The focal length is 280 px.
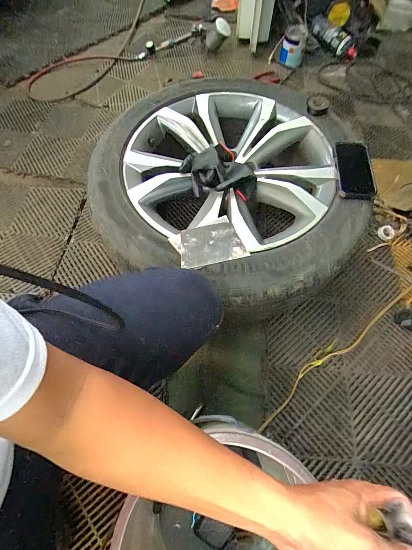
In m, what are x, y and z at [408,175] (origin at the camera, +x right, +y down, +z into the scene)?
(0.746, -0.366, 1.029)

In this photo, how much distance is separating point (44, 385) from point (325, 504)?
0.289m

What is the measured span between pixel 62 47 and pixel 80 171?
89.2 cm

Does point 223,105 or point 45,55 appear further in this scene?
point 45,55

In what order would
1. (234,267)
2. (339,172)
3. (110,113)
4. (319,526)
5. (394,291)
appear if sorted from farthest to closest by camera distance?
(110,113) → (394,291) → (339,172) → (234,267) → (319,526)

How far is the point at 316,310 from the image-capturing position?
793 mm

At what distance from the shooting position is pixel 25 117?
3.807 ft

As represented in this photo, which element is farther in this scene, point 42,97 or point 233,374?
point 42,97

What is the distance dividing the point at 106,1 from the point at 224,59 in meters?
0.713

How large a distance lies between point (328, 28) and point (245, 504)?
1.707 metres

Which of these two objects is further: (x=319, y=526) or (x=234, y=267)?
(x=234, y=267)

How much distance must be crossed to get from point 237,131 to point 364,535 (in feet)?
2.996

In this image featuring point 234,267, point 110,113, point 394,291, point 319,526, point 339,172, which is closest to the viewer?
point 319,526

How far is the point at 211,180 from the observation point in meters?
0.697

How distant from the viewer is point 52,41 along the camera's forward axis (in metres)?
1.407

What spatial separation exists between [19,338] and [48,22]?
1.840 m

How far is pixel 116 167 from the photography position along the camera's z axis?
0.692 m

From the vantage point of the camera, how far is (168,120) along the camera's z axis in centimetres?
77.2

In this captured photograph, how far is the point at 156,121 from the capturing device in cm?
76.5

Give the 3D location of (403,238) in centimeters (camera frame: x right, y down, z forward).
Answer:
(62.6, -11.7, 88.7)

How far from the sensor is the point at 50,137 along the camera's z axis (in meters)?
1.078

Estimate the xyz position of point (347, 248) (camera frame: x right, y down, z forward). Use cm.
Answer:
(30.9, -5.8, 61.0)

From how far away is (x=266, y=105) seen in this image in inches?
30.52
